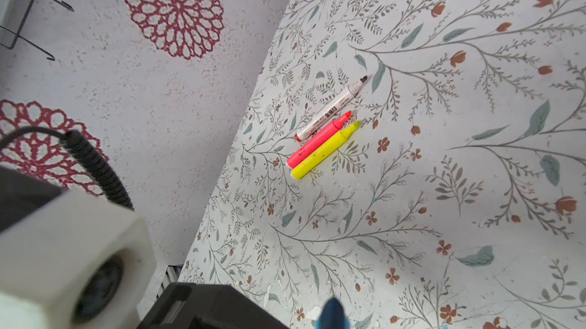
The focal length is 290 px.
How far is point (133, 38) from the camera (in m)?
0.521
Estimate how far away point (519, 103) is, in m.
0.234
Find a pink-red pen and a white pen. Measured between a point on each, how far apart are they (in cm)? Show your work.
Pink-red pen: at (337, 123), depth ≈ 37.2 cm
White pen: at (354, 87), depth ≈ 36.3 cm
Offset in the image plane ≈ 4.5 cm
Depth offset = 37.2 - 36.3 = 0.9 cm
Total distance = sqrt(offset in the image plane^2 + depth offset^2) = sqrt(4.5^2 + 0.9^2) = 4.6 cm
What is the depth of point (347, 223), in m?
0.328
